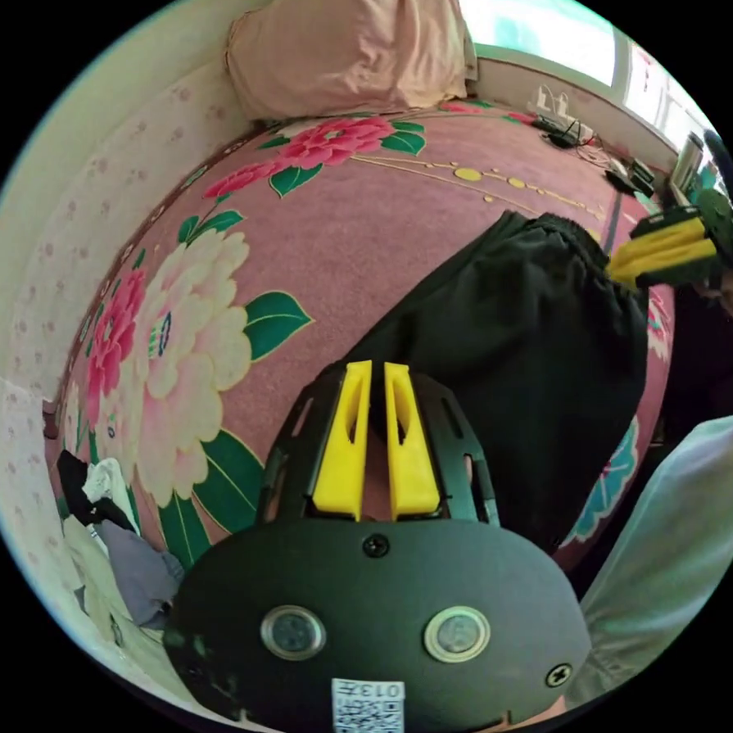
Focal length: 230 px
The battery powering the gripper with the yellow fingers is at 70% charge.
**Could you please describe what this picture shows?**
A fisheye view shows two black grippers with yellow fingers near a black garment with an elastic waistband, laid on a pink floral-patterned surface beside a wall and a window.

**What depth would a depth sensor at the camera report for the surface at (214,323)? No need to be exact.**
Approx. 0.29 m

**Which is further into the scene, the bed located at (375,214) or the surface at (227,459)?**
The bed located at (375,214)

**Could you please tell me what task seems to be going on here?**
Handling or folding a garment

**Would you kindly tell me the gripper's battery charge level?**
70%

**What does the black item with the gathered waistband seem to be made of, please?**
It seems to be made of fabric.

